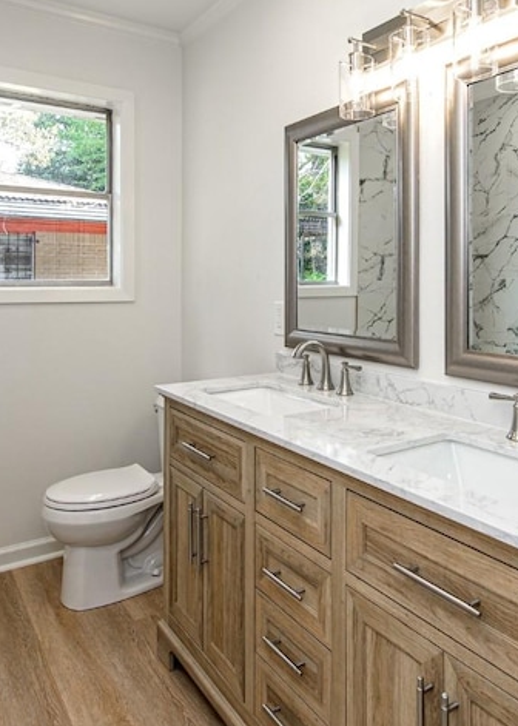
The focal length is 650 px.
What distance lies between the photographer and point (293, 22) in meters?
2.46

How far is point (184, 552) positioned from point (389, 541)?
3.55 ft

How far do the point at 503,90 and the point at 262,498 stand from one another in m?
1.21

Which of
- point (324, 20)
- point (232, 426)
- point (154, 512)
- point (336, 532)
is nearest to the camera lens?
point (336, 532)

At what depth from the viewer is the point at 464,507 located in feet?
3.47

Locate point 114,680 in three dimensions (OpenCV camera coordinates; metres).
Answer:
(-0.49, 1.08, 2.25)

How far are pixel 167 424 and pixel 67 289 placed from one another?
1263mm

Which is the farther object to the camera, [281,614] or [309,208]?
[309,208]

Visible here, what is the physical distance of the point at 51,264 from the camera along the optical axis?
324 centimetres

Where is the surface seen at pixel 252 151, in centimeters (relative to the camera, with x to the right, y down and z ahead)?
(-2, -90, 277)

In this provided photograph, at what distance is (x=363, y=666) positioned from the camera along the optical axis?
1.33m

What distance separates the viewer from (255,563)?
68.0 inches

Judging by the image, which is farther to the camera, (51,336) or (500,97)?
(51,336)

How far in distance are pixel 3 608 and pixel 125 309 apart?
148 centimetres

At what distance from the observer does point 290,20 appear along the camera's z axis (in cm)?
248

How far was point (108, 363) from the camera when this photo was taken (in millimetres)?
3345

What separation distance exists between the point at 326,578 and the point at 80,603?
5.48ft

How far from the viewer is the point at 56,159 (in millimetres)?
3229

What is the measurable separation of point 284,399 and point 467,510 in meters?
1.27

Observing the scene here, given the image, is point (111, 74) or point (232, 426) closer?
point (232, 426)

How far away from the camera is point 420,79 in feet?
6.17

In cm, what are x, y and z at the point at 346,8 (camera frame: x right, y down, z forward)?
(30, -120, 216)

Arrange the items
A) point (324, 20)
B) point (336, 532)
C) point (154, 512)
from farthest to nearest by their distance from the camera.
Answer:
point (154, 512) > point (324, 20) > point (336, 532)
